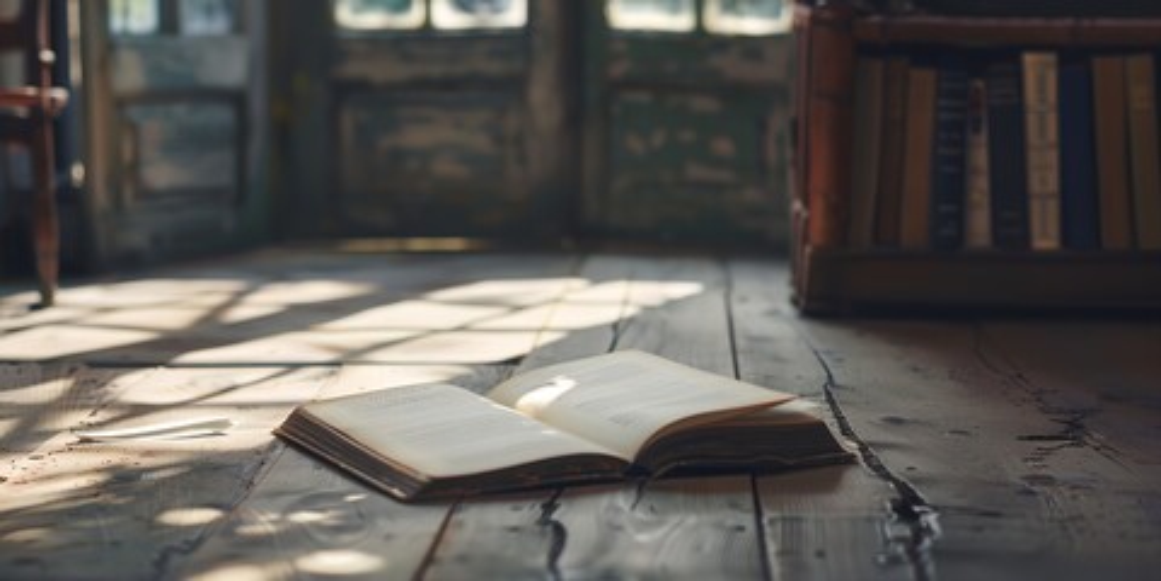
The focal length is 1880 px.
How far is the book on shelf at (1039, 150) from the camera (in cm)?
337.9
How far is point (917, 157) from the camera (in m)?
3.38
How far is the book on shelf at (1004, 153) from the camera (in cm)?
338.1
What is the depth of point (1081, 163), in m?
3.38
